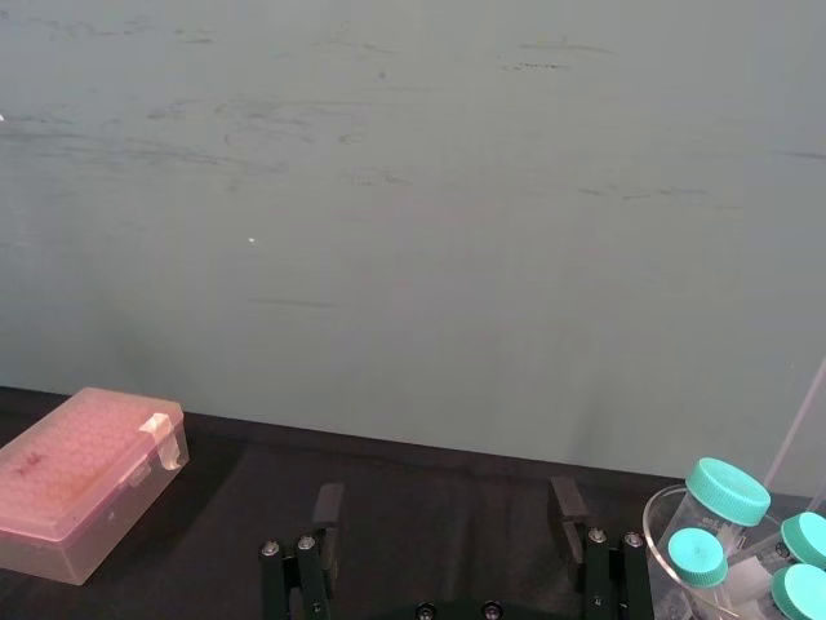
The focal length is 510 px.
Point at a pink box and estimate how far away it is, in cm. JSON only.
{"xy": [84, 472], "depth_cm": 31.2}
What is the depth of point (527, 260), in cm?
62.3
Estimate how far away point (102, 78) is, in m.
0.598
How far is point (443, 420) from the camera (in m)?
0.760
